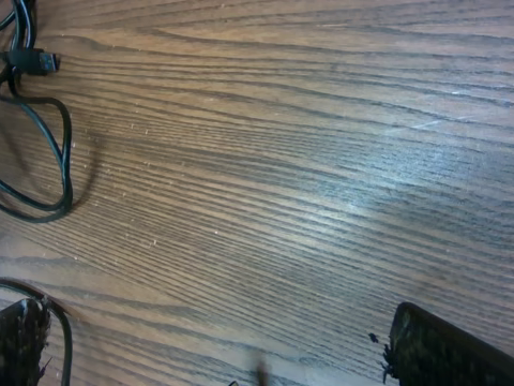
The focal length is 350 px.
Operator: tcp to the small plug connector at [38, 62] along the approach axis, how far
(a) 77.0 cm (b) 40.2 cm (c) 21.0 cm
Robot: c
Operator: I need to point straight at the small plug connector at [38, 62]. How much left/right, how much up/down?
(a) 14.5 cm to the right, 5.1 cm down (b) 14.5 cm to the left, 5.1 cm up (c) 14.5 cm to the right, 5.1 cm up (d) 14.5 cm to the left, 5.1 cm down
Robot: b
